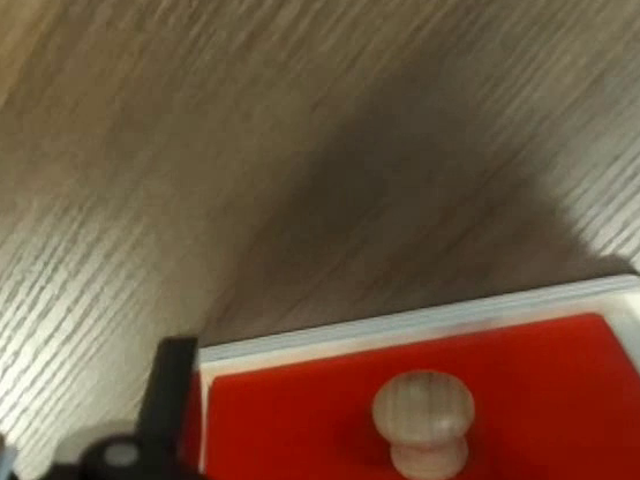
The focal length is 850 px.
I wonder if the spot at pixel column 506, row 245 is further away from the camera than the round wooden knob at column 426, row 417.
Yep.

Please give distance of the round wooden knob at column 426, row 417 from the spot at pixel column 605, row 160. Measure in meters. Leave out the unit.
0.087

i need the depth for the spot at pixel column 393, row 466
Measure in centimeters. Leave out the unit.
20.3

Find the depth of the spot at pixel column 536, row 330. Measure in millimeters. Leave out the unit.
241

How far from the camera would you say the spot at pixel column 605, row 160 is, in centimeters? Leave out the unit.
23.1

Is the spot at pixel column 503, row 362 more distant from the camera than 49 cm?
Nope.

